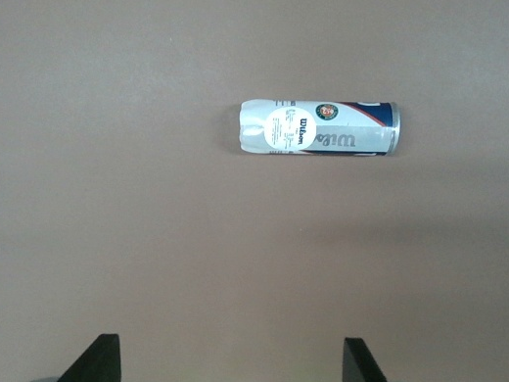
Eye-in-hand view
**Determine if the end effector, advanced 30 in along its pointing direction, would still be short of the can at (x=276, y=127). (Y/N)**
N

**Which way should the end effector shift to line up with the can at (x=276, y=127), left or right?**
Right

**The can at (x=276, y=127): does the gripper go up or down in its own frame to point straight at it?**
Up

